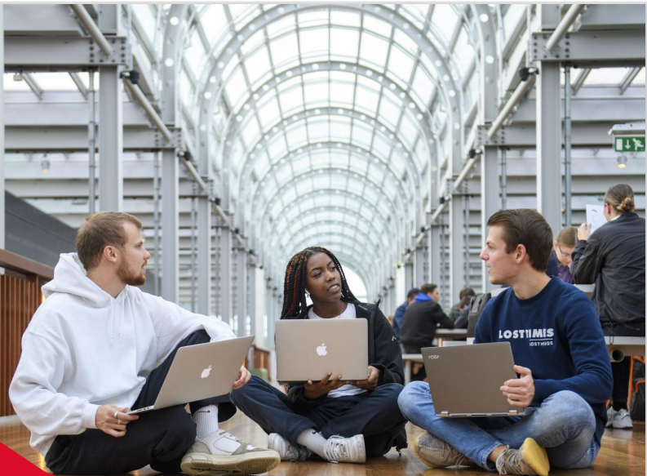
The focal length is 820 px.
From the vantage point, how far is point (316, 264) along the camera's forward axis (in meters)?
3.99

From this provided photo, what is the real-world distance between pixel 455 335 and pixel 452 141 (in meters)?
5.49

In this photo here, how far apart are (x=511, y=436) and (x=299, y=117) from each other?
21.2 metres

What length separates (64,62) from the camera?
9.15 meters

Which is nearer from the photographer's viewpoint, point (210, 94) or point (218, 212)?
point (210, 94)

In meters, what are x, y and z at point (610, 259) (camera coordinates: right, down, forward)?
(2.03, 0.15, 5.80)

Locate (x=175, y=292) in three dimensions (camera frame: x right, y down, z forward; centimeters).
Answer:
(-245, 91, 1365)

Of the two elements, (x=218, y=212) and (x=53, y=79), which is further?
(x=218, y=212)

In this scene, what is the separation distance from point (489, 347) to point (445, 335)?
10.3 m

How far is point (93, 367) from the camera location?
3.01m

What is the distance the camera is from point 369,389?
3.86m

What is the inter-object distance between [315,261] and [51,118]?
12362mm

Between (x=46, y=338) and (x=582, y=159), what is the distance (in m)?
17.9

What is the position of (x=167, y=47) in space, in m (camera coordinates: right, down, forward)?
(-2.48, -3.02, 13.07)

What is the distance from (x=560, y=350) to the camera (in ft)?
10.3

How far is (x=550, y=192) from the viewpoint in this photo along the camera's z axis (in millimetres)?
8977

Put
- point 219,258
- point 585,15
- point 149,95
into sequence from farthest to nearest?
1. point 219,258
2. point 149,95
3. point 585,15

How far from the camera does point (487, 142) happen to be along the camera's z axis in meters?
13.1

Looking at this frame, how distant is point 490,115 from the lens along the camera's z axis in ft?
42.1

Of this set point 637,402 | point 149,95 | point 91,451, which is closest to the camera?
point 91,451

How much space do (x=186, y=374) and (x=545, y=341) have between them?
136 cm

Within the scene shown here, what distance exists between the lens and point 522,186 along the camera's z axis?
2011 centimetres

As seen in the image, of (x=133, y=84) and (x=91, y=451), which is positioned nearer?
(x=91, y=451)
